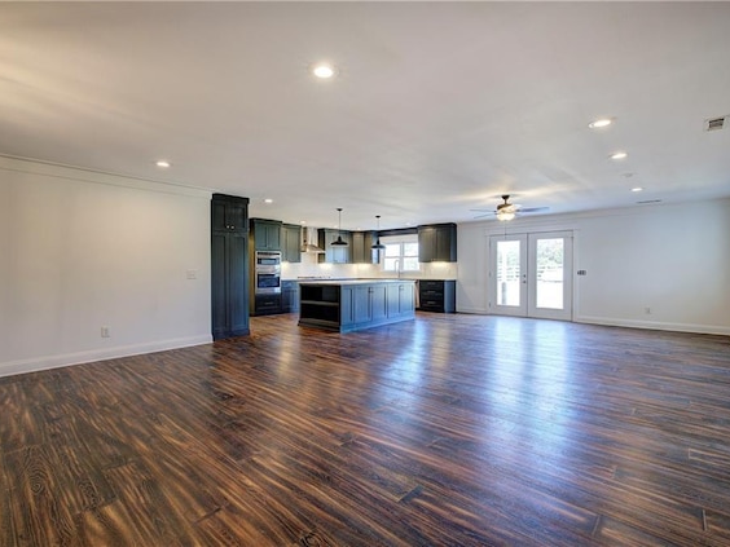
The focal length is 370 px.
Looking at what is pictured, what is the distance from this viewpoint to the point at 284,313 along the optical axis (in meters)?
9.94

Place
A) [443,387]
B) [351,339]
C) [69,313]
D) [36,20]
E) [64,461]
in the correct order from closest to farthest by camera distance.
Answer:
[36,20] → [64,461] → [443,387] → [69,313] → [351,339]

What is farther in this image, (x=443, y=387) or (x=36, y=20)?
(x=443, y=387)

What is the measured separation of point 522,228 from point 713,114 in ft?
20.5

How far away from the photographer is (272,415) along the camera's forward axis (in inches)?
120

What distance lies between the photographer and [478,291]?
10.1 m

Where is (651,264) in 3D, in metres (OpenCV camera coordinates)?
(5.72, -0.18, 7.63)

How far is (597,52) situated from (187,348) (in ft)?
18.9

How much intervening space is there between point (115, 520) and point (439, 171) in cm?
450

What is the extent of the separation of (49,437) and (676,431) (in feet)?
15.4

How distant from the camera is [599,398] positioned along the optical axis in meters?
3.56

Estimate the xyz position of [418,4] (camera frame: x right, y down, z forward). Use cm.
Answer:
(25, -128, 176)

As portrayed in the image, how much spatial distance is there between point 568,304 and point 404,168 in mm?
6172

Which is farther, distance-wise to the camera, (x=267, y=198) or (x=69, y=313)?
(x=267, y=198)

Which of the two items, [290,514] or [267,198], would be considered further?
[267,198]

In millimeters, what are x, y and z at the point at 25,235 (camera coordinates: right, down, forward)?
(-4015, -443, 4169)

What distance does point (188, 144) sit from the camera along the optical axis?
3.69m

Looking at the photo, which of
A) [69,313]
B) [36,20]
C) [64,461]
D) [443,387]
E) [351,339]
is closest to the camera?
[36,20]

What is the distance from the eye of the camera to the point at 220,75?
2.39 meters

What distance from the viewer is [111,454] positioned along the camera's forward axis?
2.38m

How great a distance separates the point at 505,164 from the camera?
451 centimetres

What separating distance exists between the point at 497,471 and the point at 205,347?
4.69m

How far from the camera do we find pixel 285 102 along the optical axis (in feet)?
9.16
